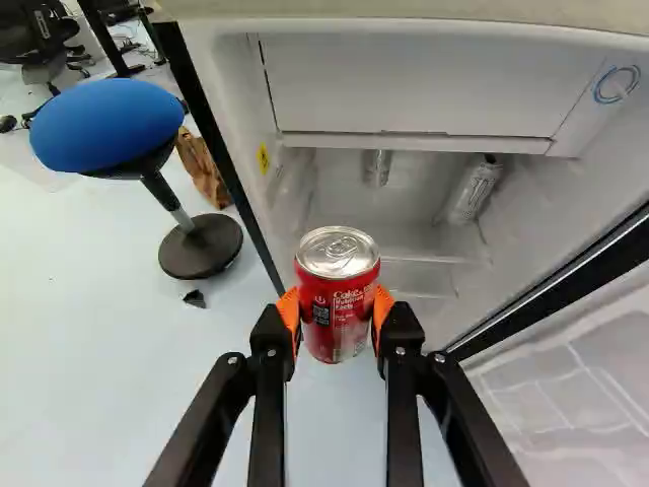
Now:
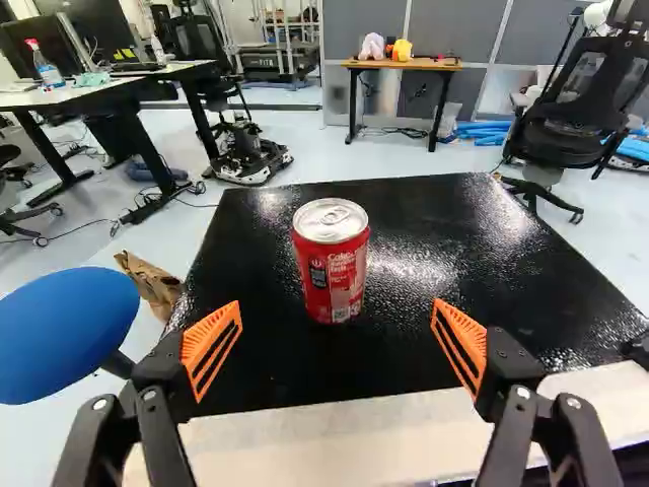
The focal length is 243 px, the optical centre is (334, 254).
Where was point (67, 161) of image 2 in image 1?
[122, 56]
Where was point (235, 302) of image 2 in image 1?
moved
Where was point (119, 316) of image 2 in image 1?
[165, 111]
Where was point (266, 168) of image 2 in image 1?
hidden
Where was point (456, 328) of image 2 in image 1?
moved
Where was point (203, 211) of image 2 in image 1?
hidden
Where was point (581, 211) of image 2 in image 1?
out of view
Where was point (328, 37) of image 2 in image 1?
out of view
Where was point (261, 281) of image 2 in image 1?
out of view
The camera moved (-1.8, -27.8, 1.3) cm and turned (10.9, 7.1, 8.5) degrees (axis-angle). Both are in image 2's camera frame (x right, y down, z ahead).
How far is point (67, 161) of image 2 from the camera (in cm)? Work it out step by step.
Same point in image 1: (122, 56)
Lens distortion: too large to triangulate
Estimated depth ~ 255.0 cm
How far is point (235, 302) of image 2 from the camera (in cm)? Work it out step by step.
Same point in image 1: it moved, so can't triangulate
Estimated depth ~ 17.7 cm
